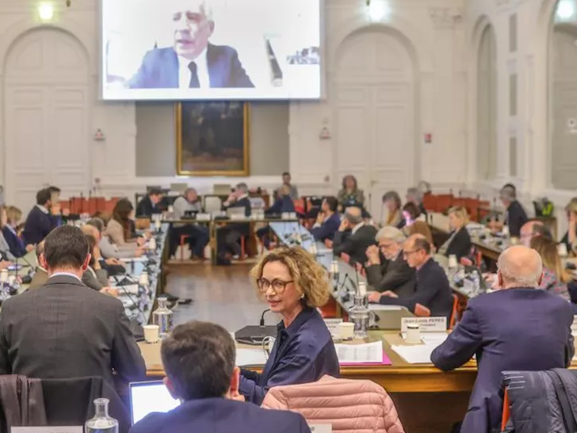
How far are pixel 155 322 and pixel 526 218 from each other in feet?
22.3

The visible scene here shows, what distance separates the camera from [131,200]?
18312mm

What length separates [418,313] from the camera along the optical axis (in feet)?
22.1

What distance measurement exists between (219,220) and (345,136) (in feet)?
16.9

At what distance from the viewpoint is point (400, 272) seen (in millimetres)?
7624

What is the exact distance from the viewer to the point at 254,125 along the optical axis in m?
18.6

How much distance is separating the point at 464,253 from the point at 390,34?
990 centimetres

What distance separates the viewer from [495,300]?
4533 millimetres

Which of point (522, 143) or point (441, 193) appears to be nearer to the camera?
point (522, 143)

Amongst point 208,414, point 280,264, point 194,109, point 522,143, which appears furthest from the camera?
point 194,109

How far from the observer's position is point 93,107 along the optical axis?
18245mm

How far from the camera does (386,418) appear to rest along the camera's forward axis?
11.4ft

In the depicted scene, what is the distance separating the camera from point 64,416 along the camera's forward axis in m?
3.71

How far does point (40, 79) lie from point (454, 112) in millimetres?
8243

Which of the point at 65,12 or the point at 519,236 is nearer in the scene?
the point at 519,236

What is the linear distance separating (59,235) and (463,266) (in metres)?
5.17

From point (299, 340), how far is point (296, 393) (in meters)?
0.48

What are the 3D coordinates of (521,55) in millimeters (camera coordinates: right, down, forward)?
(3692, -2553, 15212)

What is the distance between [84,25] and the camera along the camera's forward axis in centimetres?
1800

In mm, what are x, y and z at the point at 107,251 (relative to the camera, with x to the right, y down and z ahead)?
(-1817, 356, 9376)

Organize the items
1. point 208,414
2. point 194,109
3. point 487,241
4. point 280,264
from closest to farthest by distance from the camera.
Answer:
point 208,414
point 280,264
point 487,241
point 194,109

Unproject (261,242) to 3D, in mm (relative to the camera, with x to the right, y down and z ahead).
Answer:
(-451, 420, 15466)

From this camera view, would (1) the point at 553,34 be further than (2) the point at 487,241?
Yes
